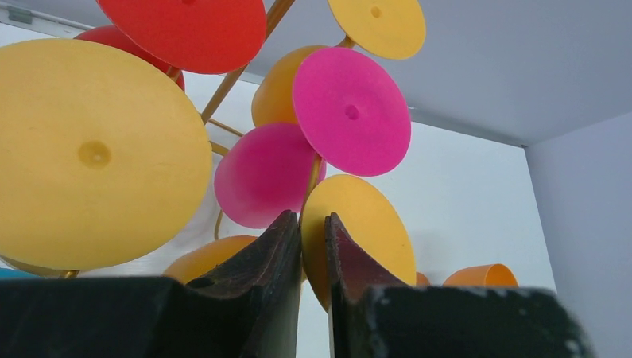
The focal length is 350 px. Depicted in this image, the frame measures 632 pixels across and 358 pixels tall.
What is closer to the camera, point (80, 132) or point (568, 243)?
point (80, 132)

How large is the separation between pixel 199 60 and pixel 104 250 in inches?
3.36

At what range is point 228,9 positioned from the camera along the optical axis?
0.511ft

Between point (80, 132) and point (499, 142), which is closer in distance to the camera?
point (80, 132)

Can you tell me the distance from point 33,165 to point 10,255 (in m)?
0.028

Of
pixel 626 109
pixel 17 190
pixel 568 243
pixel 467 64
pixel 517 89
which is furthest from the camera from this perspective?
pixel 568 243

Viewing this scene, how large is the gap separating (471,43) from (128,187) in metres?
0.541

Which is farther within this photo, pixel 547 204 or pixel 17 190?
pixel 547 204

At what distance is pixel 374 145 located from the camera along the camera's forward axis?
0.190 meters

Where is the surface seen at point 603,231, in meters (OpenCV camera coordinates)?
(0.683, 0.126, 0.793)

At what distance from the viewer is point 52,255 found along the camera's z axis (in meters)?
0.106

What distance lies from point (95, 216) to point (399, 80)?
0.578 meters

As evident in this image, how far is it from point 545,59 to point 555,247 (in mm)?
553

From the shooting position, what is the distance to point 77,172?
0.377ft

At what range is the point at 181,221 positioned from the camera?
0.420 ft

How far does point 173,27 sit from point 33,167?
75mm

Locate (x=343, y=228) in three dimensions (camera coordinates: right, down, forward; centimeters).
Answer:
(0.9, 1.7, 11.9)

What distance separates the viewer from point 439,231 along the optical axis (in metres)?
0.681

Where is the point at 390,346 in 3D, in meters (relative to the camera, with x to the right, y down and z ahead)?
(0.007, 0.015, 0.030)

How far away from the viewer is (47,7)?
1.443 ft

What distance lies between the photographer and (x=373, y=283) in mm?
76

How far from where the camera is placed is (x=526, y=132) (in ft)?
2.818

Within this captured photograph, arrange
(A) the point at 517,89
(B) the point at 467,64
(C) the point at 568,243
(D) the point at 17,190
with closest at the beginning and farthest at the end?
(D) the point at 17,190
(B) the point at 467,64
(A) the point at 517,89
(C) the point at 568,243
